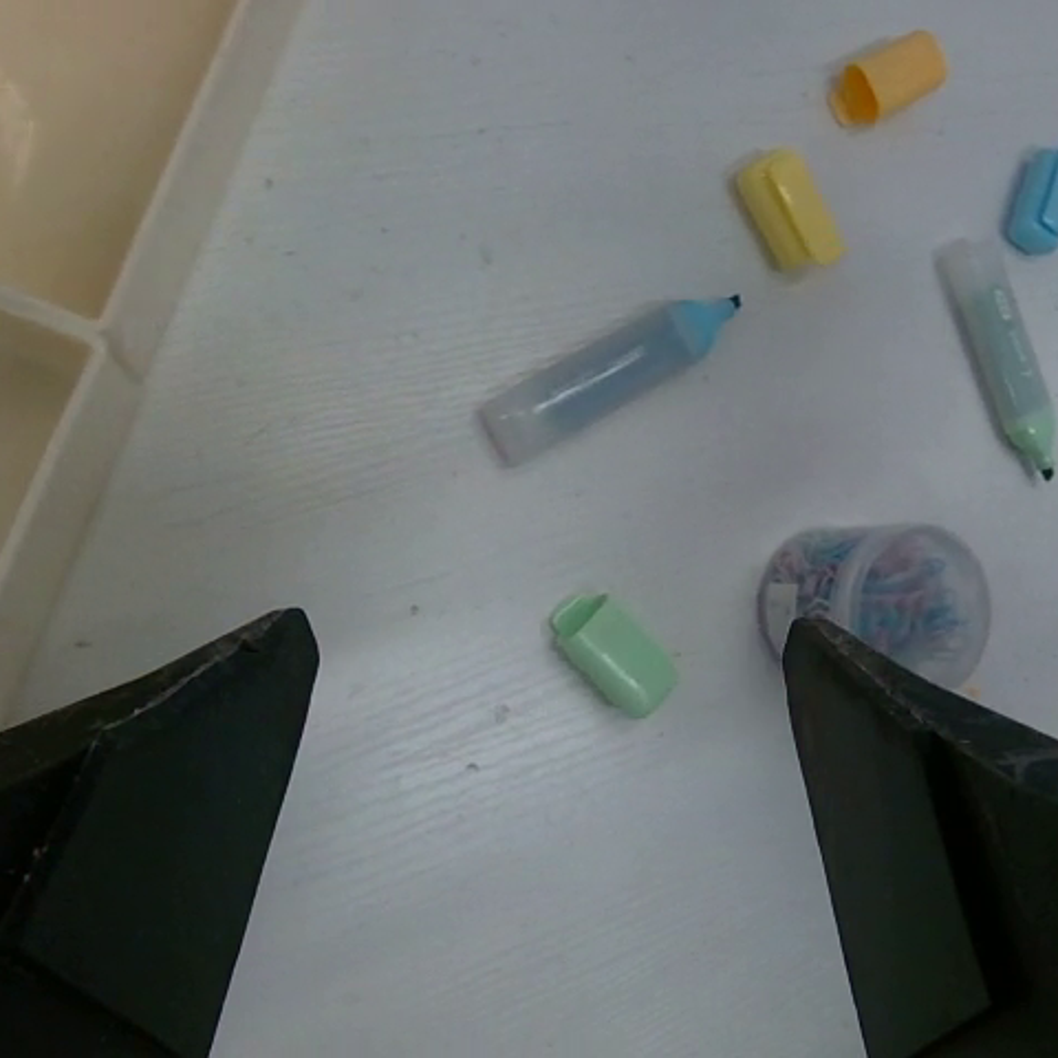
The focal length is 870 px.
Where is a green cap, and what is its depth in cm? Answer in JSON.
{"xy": [605, 644], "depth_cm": 28.2}
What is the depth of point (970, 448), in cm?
35.8
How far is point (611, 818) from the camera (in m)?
0.30
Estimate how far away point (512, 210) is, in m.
0.29
